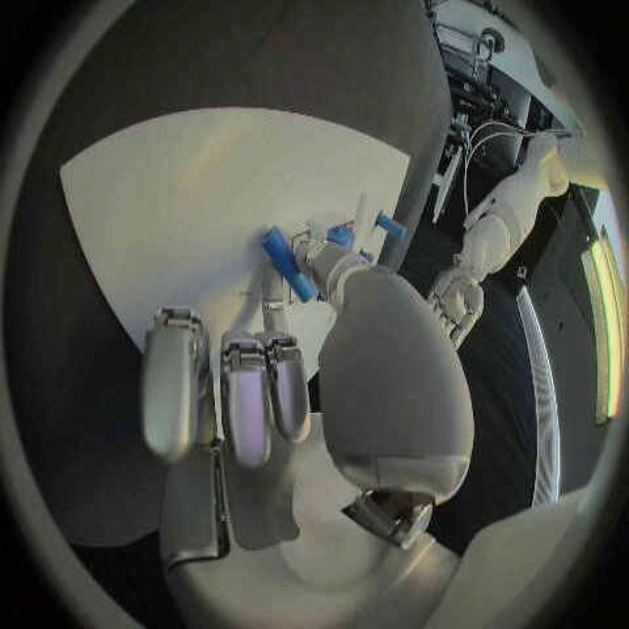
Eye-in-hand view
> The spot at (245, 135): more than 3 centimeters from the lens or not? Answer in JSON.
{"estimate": true}
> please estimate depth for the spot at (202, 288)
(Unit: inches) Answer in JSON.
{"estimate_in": 3.8}
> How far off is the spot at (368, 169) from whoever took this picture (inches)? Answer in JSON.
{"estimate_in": 6.5}
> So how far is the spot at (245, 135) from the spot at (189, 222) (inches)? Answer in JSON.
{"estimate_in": 1.8}
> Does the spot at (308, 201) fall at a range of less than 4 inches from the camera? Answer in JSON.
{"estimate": false}
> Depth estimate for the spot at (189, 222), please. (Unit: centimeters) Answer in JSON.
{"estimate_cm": 7.3}
